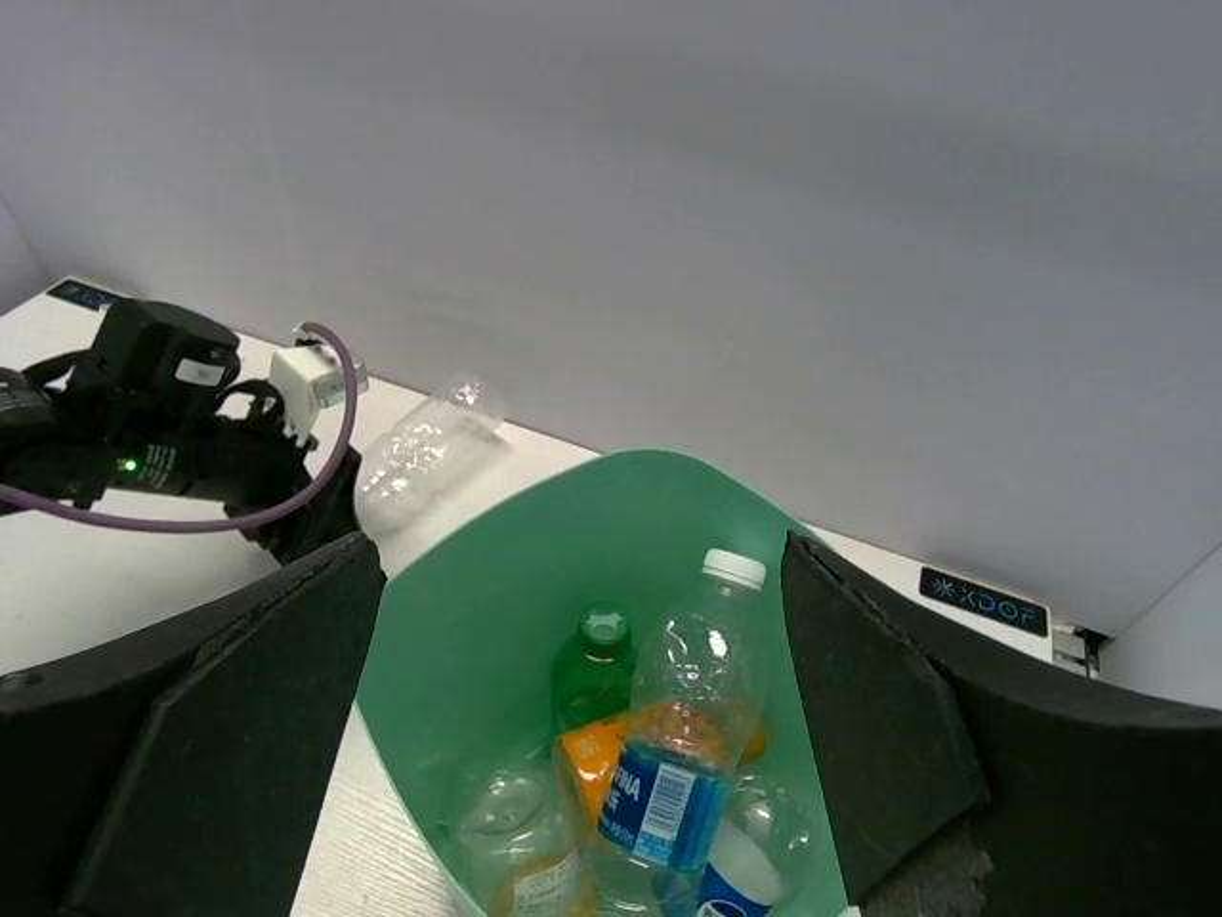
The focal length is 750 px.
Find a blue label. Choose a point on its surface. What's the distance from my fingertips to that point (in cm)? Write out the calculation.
Where the fingertips would meet: at (579, 553), depth ≈ 14.9 cm
Blue label: at (659, 812), depth ≈ 34.5 cm
Forward = object depth - fingertip depth = 34.5 - 14.9 = 19.6 cm
Right of the fingertips ≈ 2.9 cm
Down from the fingertips ≈ 14.2 cm
Straight-line distance = sqrt(forward^2 + right^2 + down^2) = sqrt(19.6^2 + 2.9^2 + 14.2^2) = 24.4 cm
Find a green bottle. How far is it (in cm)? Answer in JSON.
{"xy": [592, 667], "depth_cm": 43.1}
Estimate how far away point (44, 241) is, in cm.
83.6
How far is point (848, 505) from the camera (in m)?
0.665
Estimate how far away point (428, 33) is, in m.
0.518
